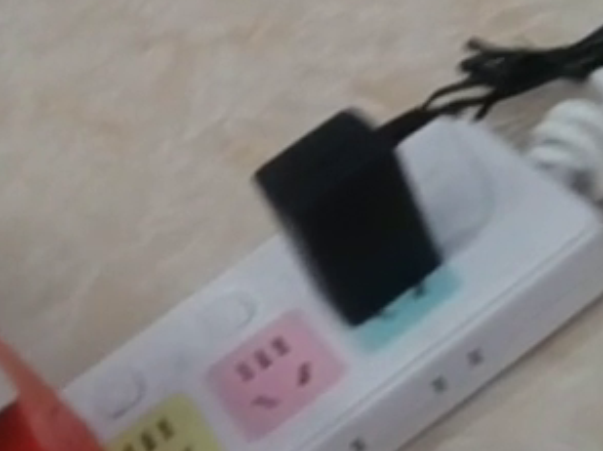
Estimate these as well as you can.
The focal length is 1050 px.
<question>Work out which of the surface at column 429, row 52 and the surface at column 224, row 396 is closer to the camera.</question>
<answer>The surface at column 224, row 396</answer>
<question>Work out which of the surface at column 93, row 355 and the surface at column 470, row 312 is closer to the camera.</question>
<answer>The surface at column 470, row 312</answer>
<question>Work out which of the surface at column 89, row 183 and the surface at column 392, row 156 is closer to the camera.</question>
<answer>The surface at column 392, row 156</answer>
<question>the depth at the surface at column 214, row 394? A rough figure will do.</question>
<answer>30 centimeters</answer>
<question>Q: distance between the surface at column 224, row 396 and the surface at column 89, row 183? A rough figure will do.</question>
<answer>17 centimeters</answer>
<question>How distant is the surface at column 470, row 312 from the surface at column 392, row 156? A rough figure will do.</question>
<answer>5 centimeters</answer>
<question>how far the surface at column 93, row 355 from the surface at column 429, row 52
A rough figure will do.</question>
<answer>18 centimeters</answer>
